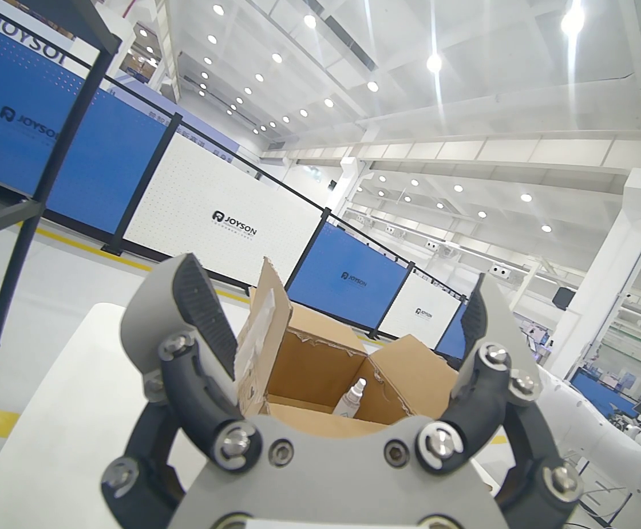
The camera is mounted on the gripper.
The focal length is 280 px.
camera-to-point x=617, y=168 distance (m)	4.88
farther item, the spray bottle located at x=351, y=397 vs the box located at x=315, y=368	box
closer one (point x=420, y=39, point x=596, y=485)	point x=596, y=485
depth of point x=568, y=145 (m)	5.50
